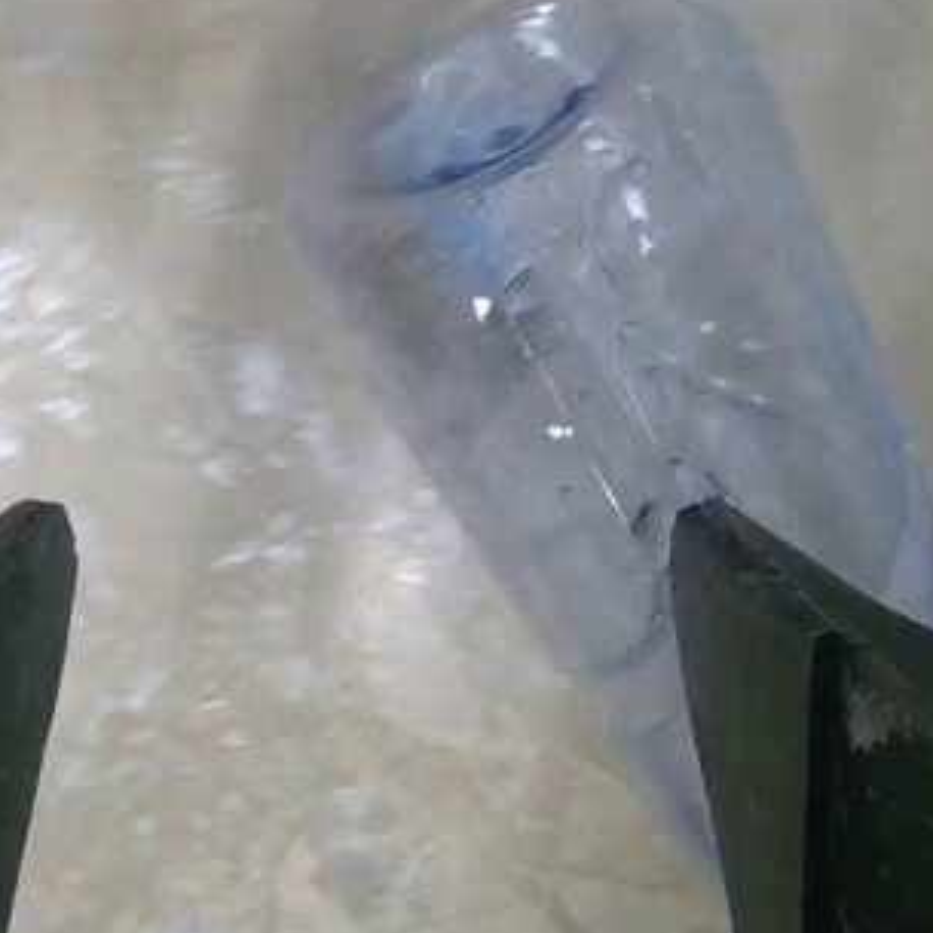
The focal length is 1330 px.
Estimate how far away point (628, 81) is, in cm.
17.3
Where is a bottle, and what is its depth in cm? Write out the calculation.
Pixel: (561, 234)
Edge pixels: (459, 522), (852, 297)
Size in pixels = √((852 − 459)² + (522 − 297)²) = 453 px
Actual size ≈ 6.8 cm
Distance from the camera = focal length × actual size ÷ size in pixels = 1330 × 6.8 ÷ 453 = 20.0 cm
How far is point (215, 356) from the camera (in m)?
0.189
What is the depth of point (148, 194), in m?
0.174
